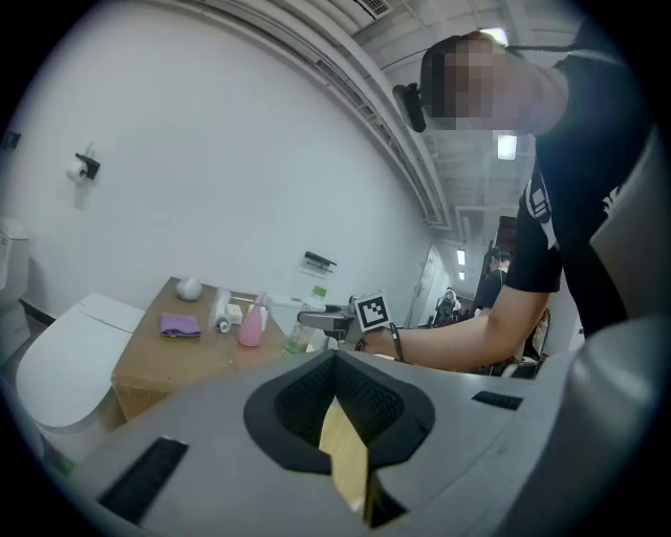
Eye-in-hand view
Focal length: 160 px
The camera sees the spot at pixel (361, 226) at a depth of 1.589 m.
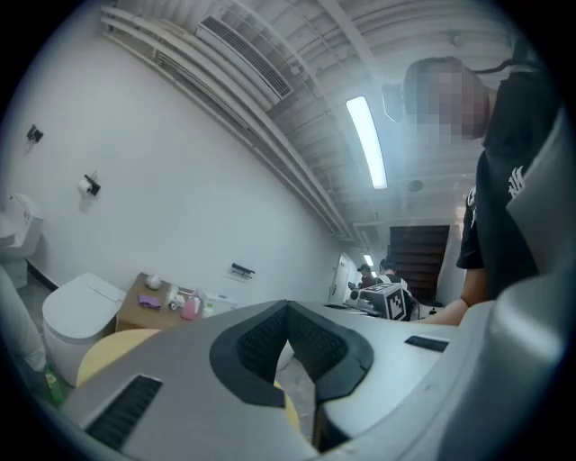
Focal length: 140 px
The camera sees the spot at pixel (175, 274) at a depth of 1.035 m.
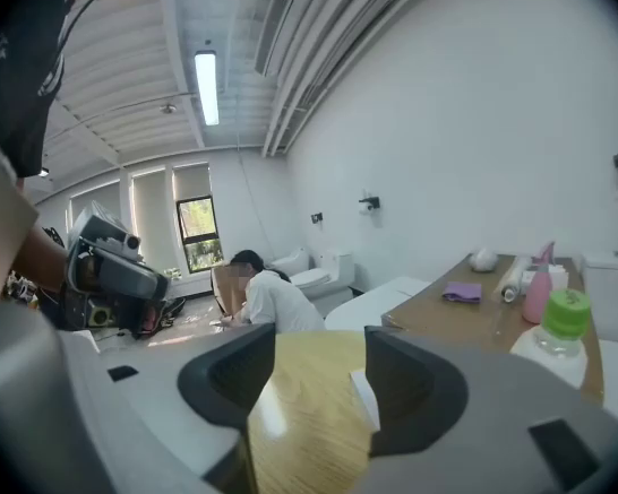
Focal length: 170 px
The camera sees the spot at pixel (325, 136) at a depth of 1.816 m.
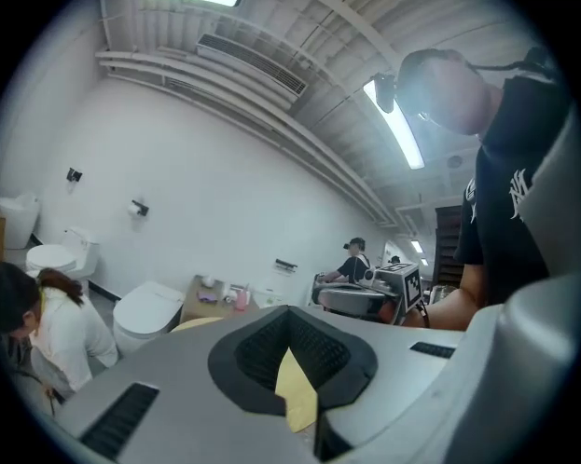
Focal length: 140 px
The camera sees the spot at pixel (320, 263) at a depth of 2.092 m.
